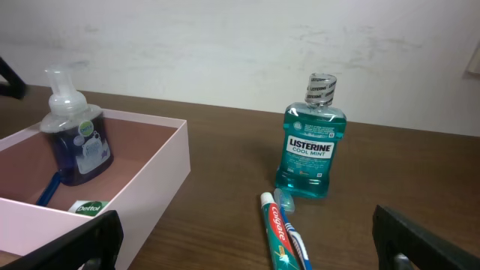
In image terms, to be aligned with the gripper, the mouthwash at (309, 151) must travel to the left.
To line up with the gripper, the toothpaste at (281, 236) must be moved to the left in this image.
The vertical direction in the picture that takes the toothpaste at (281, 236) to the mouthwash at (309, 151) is up.
